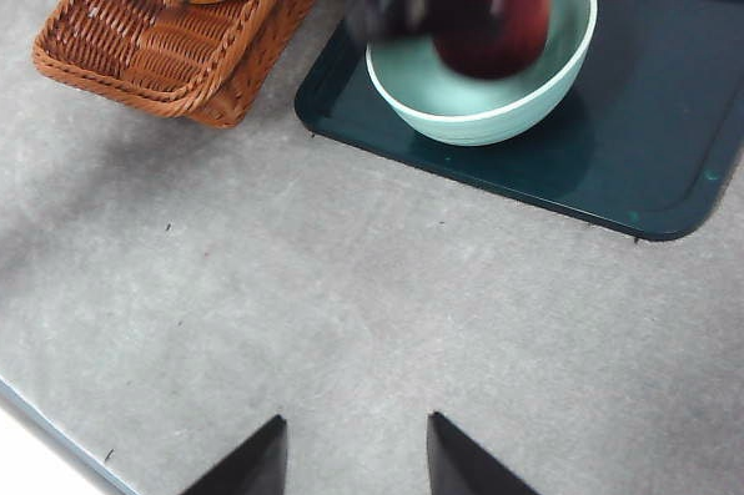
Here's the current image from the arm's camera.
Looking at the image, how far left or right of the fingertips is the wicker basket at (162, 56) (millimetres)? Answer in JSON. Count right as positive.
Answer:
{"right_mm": -154}
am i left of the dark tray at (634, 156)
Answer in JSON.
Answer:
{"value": true}
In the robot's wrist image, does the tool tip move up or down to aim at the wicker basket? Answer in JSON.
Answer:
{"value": "up"}
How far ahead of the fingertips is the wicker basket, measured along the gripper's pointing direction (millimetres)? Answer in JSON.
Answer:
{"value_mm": 392}
